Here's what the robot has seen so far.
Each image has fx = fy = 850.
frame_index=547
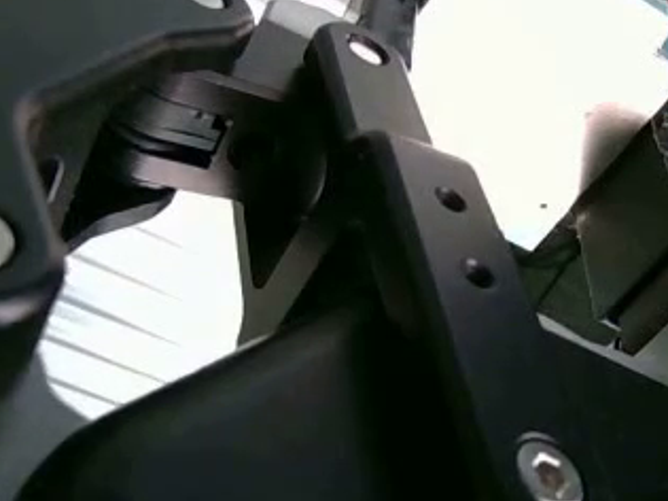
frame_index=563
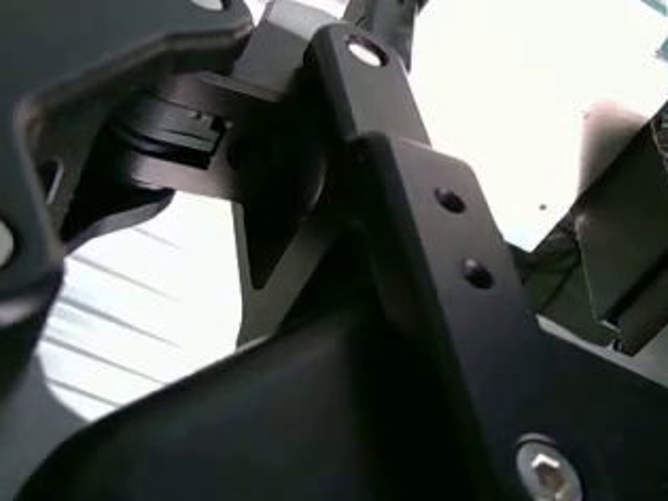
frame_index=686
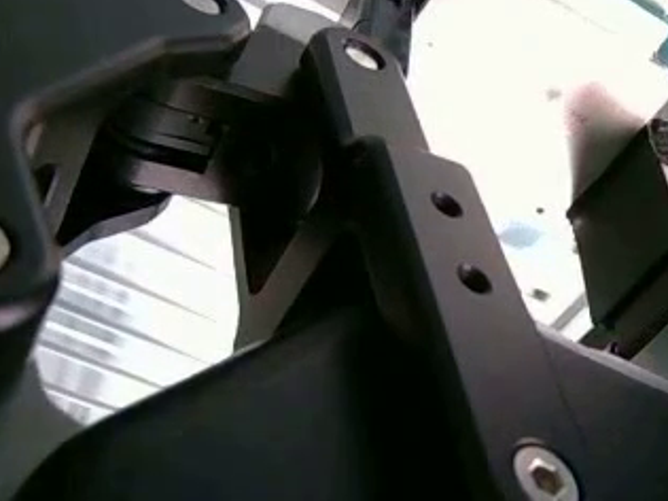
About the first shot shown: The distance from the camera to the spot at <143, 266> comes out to 50 centimeters.
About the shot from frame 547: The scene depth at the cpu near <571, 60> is 14 centimeters.
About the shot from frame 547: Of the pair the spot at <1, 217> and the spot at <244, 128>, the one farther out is the spot at <244, 128>.
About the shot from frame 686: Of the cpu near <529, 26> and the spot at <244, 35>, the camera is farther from the cpu near <529, 26>.
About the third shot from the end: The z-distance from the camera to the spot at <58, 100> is 8 centimeters.
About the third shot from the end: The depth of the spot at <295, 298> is 11 centimeters.
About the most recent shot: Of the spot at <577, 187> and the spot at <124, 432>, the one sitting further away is the spot at <577, 187>.
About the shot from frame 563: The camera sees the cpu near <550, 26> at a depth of 14 centimeters.
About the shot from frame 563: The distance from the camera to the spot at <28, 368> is 7 centimeters.
